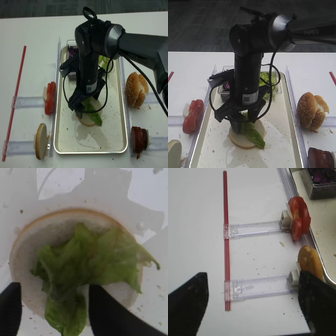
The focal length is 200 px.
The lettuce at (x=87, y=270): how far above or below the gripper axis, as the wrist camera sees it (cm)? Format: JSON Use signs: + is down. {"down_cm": -1.9}
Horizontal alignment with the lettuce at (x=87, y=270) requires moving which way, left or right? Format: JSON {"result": "right"}
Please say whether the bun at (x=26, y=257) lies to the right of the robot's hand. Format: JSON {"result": false}
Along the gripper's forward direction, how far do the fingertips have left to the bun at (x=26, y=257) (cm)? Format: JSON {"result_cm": 3.0}
